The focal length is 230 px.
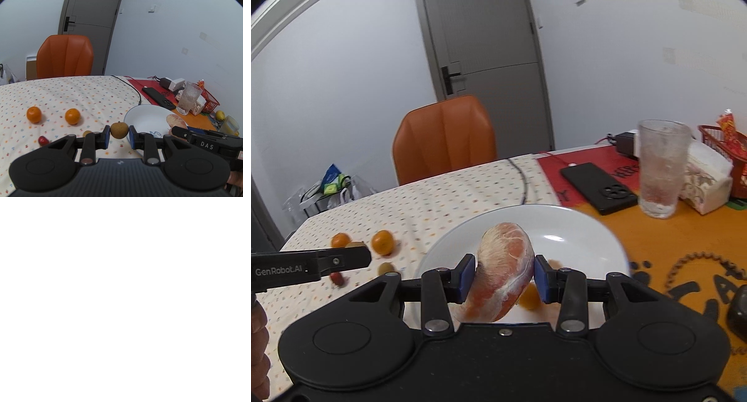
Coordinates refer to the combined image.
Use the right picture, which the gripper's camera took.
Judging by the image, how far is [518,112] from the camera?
1.83 meters

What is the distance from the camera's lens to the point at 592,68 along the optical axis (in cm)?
95.2

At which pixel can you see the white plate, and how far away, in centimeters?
[567,229], 26.1 centimeters

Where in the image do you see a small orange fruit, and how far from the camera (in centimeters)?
(530, 298), 19.8 centimeters

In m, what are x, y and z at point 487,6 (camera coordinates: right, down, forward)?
(-0.141, -1.571, 1.326)

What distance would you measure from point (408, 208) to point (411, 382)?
44.3 centimetres

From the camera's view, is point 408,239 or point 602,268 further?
point 408,239

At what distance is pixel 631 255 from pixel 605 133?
98.4 cm

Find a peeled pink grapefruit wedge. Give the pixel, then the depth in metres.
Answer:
(503, 272), 0.122 metres

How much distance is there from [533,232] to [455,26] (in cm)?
185.3

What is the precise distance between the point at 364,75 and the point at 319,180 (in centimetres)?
110.6

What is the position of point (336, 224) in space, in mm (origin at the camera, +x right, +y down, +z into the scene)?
(-414, 50, 455)

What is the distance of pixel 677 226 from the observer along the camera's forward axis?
0.832 feet

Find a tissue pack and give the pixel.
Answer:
(706, 186)

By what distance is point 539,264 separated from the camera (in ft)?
0.40

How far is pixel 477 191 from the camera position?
440 mm

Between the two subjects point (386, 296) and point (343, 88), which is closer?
point (386, 296)

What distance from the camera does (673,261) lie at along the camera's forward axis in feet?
0.69

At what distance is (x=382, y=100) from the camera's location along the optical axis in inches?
62.56

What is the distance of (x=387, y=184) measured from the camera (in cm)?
194.0

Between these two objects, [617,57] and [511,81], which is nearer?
[617,57]
